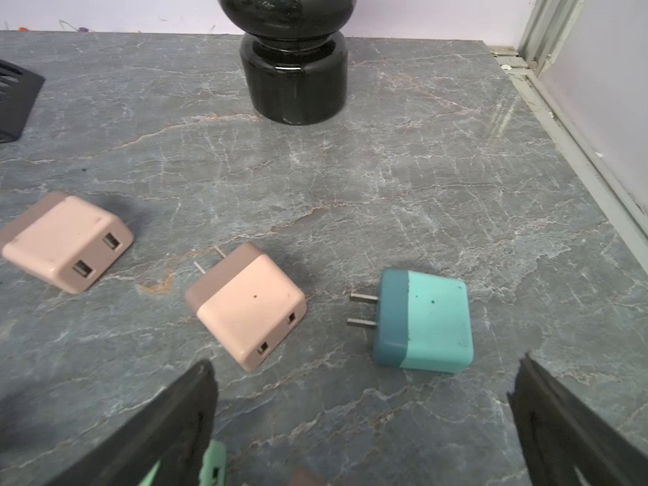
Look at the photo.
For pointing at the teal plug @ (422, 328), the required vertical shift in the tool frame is down.
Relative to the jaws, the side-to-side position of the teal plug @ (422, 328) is 3.0 cm to the right.
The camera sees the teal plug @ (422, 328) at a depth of 15.0 cm.
